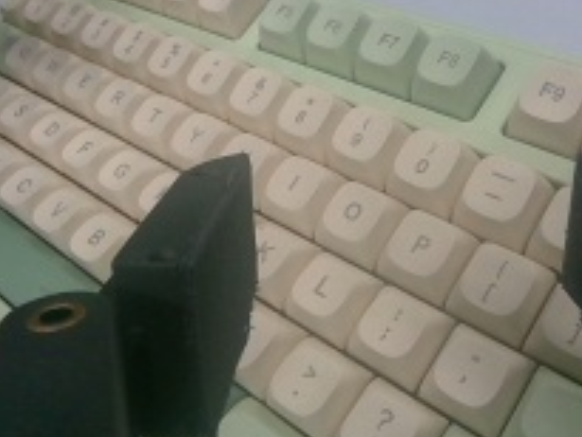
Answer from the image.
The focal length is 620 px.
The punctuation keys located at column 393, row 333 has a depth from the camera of 13 cm.
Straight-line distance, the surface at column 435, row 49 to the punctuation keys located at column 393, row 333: 7 cm.
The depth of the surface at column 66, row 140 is 20 cm.
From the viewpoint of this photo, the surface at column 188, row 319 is 7 cm away.
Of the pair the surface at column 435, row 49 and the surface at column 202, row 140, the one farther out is the surface at column 202, row 140.
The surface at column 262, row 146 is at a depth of 17 cm.
